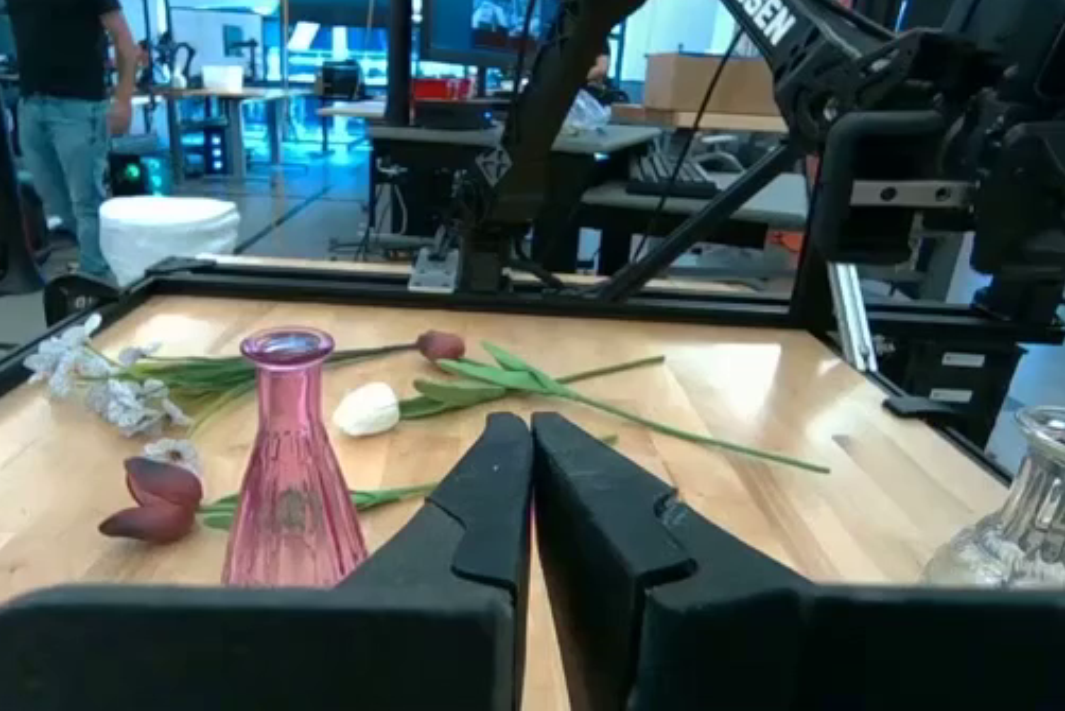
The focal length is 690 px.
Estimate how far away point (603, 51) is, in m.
0.64
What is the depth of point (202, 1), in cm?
489.5
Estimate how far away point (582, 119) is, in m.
1.49
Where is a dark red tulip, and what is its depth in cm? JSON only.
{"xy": [438, 342], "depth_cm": 59.6}
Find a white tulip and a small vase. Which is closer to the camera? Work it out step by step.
White tulip: pixel (365, 414), depth: about 47.6 cm
Small vase: pixel (1049, 542), depth: about 24.5 cm
Comparison: 24.5 < 47.6
Closer to the camera: small vase
